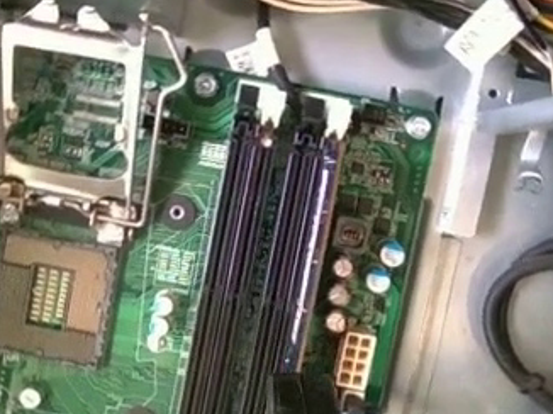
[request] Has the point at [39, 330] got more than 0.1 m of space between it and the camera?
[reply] Yes.
